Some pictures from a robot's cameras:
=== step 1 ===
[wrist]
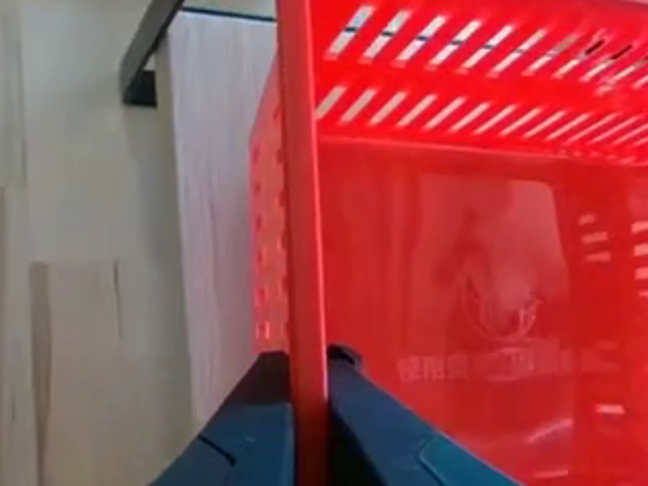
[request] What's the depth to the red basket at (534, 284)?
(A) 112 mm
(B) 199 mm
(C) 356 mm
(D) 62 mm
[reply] B
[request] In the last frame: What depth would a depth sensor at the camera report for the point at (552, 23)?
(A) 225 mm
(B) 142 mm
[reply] B
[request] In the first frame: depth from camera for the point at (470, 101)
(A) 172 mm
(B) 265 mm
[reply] A
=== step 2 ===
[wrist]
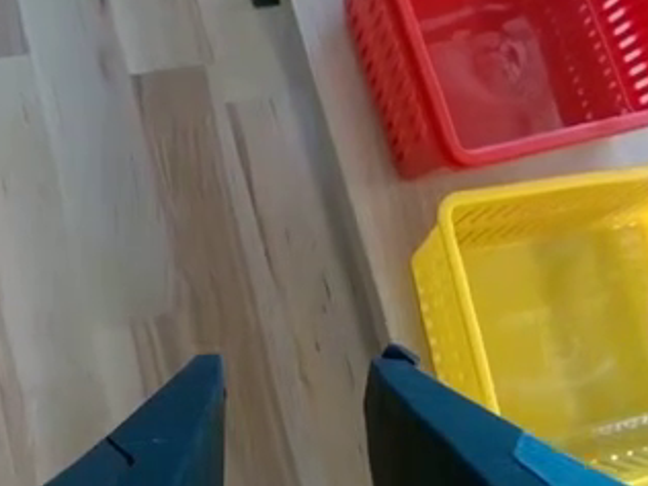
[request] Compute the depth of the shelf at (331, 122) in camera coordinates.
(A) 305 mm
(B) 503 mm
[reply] A
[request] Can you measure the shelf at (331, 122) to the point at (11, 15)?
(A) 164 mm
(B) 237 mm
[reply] A
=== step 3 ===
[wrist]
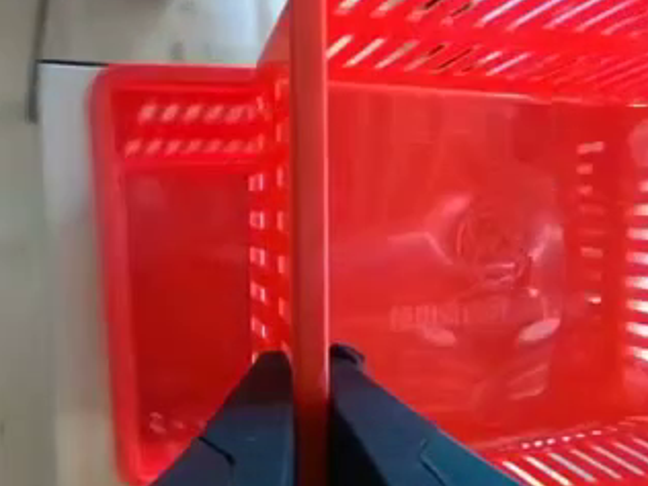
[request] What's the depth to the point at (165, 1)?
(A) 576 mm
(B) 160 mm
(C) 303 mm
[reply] C
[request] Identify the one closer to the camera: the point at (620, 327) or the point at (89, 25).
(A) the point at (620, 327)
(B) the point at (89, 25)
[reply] A
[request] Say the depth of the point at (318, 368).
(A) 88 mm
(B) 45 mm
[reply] A
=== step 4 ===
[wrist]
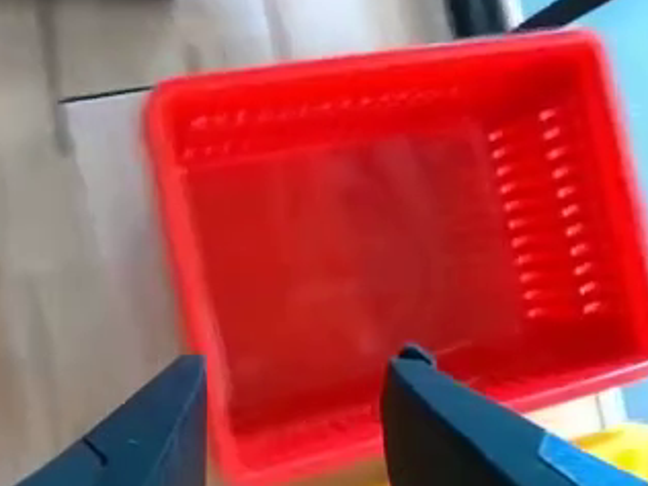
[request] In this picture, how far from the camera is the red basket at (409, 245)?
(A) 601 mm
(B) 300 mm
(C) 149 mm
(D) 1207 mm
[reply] B
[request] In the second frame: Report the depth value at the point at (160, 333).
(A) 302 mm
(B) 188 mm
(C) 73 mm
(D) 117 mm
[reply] A
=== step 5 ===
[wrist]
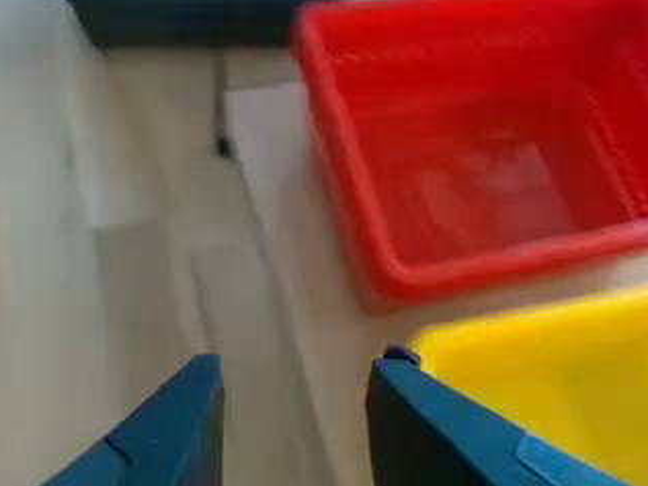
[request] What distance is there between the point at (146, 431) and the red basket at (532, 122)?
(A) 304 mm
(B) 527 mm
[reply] A
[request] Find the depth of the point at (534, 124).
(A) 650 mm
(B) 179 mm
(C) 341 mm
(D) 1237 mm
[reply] C
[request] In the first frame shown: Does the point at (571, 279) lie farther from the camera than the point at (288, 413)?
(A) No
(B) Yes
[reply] B
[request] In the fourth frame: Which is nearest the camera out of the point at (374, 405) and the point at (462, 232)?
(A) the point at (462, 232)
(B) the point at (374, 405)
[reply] B
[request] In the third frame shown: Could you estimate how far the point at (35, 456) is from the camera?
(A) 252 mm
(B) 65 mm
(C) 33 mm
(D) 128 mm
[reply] A
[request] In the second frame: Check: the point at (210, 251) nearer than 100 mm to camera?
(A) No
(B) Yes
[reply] A
